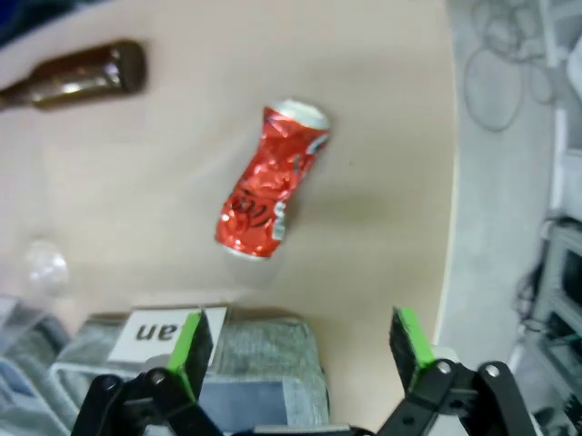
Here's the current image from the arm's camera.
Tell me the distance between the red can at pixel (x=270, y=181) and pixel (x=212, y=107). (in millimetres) 86mm.
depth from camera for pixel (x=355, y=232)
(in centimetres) 29.2cm.
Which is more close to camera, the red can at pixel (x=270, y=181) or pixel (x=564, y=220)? The red can at pixel (x=270, y=181).
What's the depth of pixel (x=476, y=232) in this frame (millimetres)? 1180mm.
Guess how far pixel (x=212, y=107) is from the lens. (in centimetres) 26.6cm.
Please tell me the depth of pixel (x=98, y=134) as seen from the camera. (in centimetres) 27.6cm.
